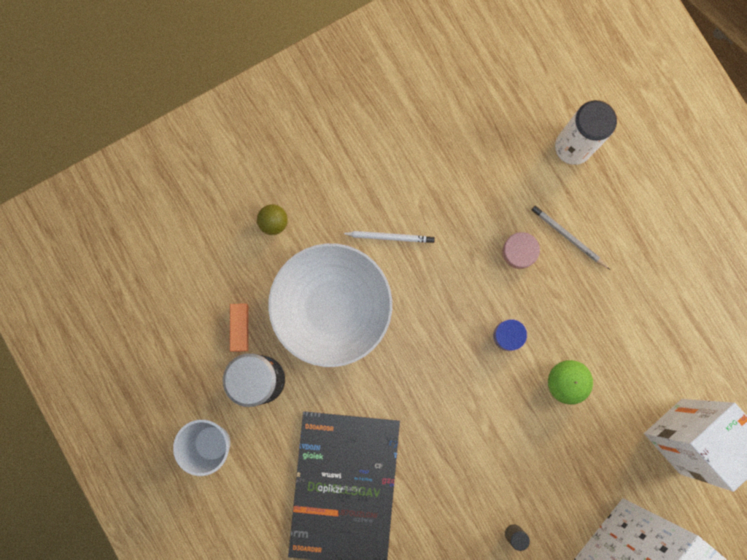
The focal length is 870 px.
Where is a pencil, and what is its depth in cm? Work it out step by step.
Location: (568, 236)
Opposite edges: (532, 207), (610, 269)
Apparent size = sqrt((610 - 532)^2 + (269 - 207)^2) = 100 px
True size ≈ 13.7 cm
Distance = focal length * true size / apparent size = 870 * 13.7 / 100 = 119.2 cm
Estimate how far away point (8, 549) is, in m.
2.05
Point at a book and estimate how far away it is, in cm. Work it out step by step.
Location: (343, 488)
Opposite edges: (295, 484), (393, 493)
Apparent size = sqrt((393 - 295)^2 + (493 - 484)^2) = 98 px
True size ≈ 13.1 cm
Distance = focal length * true size / apparent size = 870 * 13.1 / 98 = 116.3 cm
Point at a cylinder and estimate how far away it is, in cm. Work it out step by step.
Location: (521, 250)
Opposite edges: (507, 263), (534, 237)
Apparent size = sqrt((534 - 507)^2 + (263 - 237)^2) = 37 px
True size ≈ 5.2 cm
Distance = focal length * true size / apparent size = 870 * 5.2 / 37 = 122.3 cm
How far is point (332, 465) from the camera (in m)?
1.18
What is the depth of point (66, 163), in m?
2.15
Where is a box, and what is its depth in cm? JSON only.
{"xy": [704, 441], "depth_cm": 101.3}
